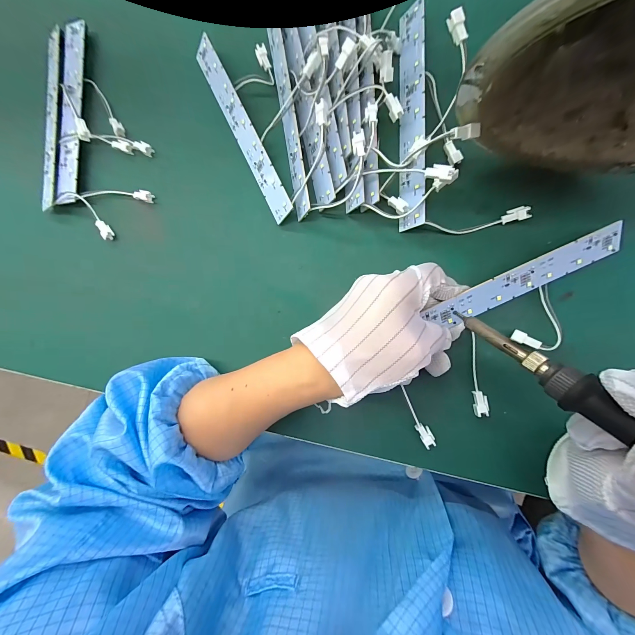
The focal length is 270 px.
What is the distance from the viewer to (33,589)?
14.1cm

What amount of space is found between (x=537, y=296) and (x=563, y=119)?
128mm

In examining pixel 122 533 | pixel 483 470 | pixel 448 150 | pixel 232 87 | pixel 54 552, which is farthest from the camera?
pixel 232 87

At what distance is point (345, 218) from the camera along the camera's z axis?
24.9cm

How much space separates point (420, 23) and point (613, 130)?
172 millimetres

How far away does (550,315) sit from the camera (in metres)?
0.212

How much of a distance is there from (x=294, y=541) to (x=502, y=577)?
5.72 inches

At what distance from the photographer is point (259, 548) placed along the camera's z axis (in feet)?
0.678

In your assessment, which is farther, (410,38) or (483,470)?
(410,38)

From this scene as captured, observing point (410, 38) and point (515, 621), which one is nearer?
point (515, 621)

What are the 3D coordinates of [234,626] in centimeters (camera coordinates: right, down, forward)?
(-4.9, 18.3, 16.3)

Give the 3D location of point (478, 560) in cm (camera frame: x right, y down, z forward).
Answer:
(11.5, 17.4, 19.7)

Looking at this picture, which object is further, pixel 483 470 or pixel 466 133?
pixel 483 470

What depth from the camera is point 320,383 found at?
17.1 centimetres

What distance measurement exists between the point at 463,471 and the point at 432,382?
69mm

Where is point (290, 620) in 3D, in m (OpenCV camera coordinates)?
(-0.016, 0.173, 0.156)

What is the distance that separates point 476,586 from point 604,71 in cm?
34.8

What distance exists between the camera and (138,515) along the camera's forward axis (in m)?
0.188

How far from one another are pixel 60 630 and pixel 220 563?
0.253ft

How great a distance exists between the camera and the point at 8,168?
441mm

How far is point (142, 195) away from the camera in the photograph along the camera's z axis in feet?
0.891

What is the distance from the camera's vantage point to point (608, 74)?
180 mm

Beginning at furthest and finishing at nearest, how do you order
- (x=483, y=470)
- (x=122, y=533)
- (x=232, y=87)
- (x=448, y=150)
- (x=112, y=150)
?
(x=112, y=150), (x=232, y=87), (x=448, y=150), (x=483, y=470), (x=122, y=533)
